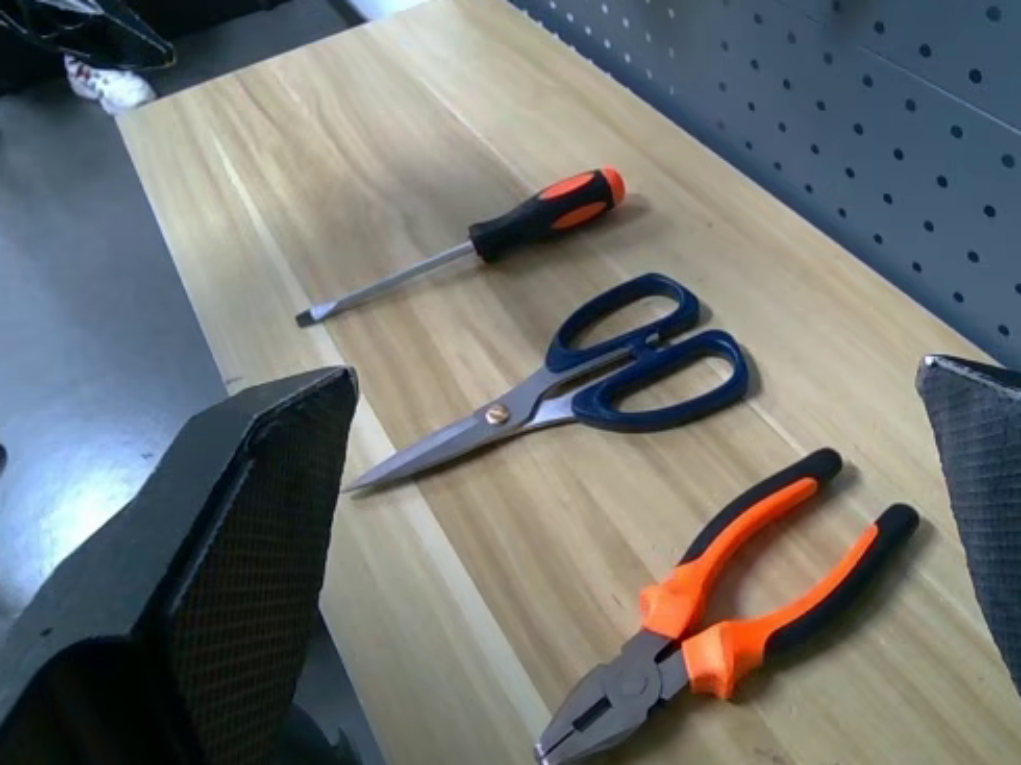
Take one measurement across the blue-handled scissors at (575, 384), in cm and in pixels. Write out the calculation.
Real size: about 15.6 cm
Edges: (381, 462), (713, 329)
Size in pixels = sqrt((713 - 381)^2 + (462 - 329)^2) = 358 px
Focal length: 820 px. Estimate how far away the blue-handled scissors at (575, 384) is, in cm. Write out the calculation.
Depth = focal length * real size / size in pixels = 820 * 15.6 / 358 = 35.7 cm
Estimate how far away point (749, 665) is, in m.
0.266
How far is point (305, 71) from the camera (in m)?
0.584
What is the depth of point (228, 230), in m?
0.463
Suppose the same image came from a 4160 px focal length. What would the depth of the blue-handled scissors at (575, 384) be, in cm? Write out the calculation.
Depth = focal length * real size / size in pixels = 4160 * 15.6 / 358 = 181.3 cm
